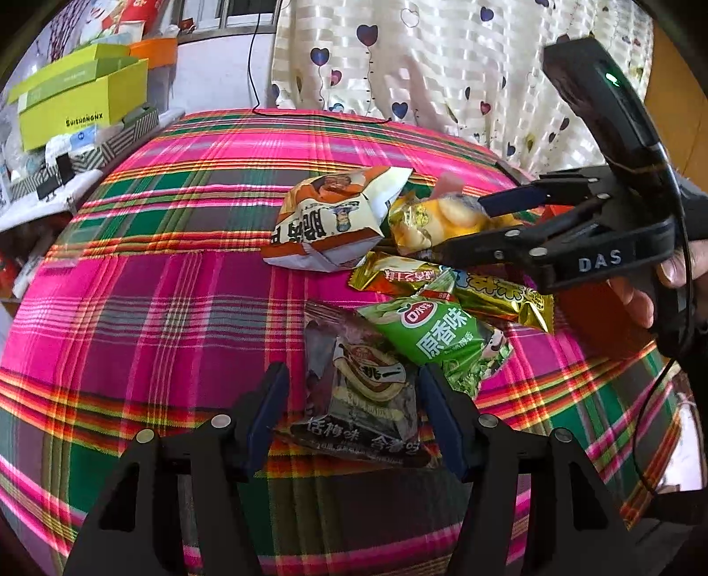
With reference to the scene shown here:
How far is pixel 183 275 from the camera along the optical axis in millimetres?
149

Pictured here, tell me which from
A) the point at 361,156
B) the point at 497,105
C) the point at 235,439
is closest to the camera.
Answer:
the point at 235,439

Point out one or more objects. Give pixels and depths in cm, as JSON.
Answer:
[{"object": "dark packet", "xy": [362, 399], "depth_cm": 10.1}, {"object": "white-and-orange packet", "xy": [327, 221], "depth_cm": 12.8}, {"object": "pink plaid cloth", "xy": [154, 288], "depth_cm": 13.8}, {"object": "green packet", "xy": [442, 337], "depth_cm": 11.5}]

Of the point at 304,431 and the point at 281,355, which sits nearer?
the point at 304,431

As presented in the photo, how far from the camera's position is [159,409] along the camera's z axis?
0.095 m

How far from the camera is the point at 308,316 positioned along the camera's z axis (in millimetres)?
140

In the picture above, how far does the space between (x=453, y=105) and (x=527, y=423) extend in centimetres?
73.5

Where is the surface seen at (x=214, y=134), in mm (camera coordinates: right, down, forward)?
(-212, -237, 329)

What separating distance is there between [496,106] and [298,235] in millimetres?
840

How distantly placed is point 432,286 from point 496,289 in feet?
0.136

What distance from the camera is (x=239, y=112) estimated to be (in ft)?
1.426

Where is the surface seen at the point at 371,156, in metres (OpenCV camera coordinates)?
(0.023, -0.176, 0.335)

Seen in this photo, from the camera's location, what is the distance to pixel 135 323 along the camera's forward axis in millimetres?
120

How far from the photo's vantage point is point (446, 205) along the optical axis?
15.7 centimetres

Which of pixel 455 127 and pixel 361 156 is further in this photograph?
pixel 455 127

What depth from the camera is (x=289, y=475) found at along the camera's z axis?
9.2 centimetres

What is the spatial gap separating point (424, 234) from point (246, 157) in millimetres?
240

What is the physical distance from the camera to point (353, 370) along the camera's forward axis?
0.365 feet
